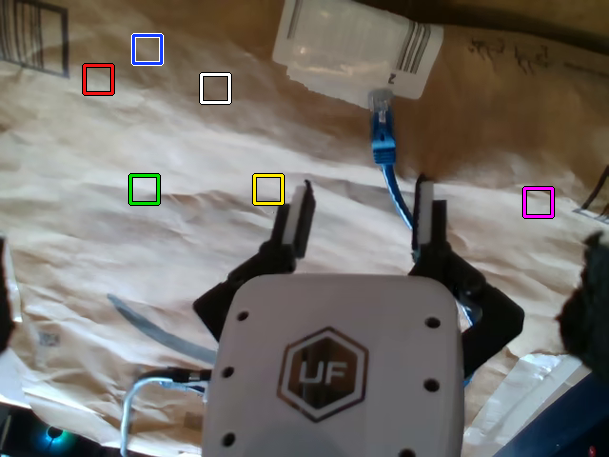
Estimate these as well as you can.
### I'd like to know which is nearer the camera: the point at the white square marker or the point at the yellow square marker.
point at the white square marker

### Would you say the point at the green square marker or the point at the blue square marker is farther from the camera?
point at the green square marker

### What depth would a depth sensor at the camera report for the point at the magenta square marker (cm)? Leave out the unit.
32.3

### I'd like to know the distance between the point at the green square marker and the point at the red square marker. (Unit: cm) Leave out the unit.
9.9

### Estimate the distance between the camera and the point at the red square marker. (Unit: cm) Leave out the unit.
29.8

